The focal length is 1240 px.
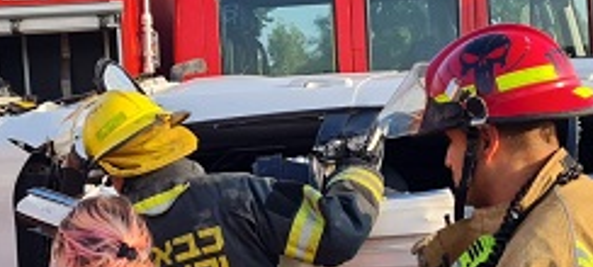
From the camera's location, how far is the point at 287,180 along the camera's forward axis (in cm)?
327

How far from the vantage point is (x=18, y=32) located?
312 inches

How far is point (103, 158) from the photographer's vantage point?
3.19 m

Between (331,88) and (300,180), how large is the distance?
2.35 ft

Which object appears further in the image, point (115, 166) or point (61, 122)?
point (61, 122)

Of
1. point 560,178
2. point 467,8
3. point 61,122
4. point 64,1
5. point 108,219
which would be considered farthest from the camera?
point 64,1

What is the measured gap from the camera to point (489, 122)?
1984mm

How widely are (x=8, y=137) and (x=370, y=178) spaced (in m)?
1.59

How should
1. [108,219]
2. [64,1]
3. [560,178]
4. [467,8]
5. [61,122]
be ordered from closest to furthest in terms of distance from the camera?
[560,178] < [108,219] < [61,122] < [467,8] < [64,1]

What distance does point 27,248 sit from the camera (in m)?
3.99

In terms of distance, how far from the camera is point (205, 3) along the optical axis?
21.3 ft

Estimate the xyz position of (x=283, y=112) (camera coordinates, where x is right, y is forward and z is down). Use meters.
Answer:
(-0.04, 3.83, -0.06)

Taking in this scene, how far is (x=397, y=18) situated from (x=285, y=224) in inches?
138

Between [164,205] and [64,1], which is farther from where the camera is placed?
[64,1]

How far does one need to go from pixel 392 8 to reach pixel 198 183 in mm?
3434

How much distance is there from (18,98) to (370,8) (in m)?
2.56

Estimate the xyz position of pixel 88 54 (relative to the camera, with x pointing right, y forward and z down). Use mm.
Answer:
(-1322, 8022, -500)

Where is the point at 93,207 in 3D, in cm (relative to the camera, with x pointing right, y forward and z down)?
(-45, 279, 17)

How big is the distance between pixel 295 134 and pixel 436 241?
5.58 feet

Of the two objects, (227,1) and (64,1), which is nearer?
(227,1)

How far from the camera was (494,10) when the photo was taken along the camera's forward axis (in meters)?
6.28

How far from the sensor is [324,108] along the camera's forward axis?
3.78 meters

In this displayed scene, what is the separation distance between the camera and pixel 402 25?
252 inches
